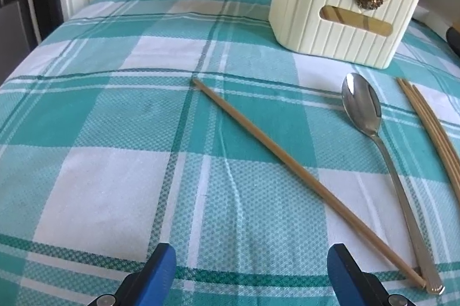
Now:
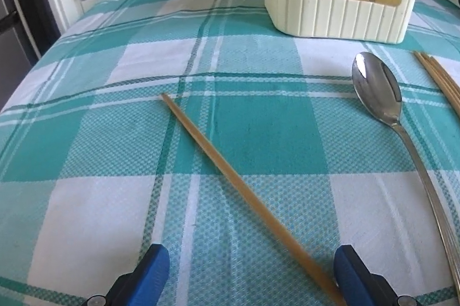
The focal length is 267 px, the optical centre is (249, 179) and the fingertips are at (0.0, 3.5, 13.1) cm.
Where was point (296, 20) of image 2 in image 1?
[297, 38]
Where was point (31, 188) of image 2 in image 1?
[42, 152]
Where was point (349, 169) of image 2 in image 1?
[334, 166]
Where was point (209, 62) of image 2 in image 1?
[218, 63]
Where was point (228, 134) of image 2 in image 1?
[235, 125]
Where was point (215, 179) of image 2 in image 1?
[223, 160]
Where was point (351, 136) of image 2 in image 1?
[336, 140]
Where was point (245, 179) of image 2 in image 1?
[249, 163]
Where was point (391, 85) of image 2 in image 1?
[374, 103]
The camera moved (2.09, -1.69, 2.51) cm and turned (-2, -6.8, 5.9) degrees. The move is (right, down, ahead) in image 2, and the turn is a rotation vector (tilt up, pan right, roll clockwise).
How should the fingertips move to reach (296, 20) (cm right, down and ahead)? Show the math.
Same point in image 1: (297, 38)
Lens distortion: too large to triangulate
Depth ≈ 22.3 cm
Right of the camera ≈ 4.5 cm
Down from the camera ≈ -15.4 cm
From the fingertips = (right, down, depth) − fingertips = (4.5, -15.4, 22.3) − (0.0, 3.5, 13.1) = (4.5, -18.9, 9.2) cm
Between the fingers? no
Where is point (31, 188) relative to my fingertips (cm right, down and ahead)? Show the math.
Same point in image 1: (42, 152)
Lens distortion: too large to triangulate
Depth ≈ 14.2 cm
Right of the camera ≈ -15.5 cm
Down from the camera ≈ 0.6 cm
From the fingertips = (right, down, depth) − fingertips = (-15.5, 0.6, 14.2) − (0.0, 3.5, 13.1) = (-15.5, -2.9, 1.1) cm
Between the fingers? no
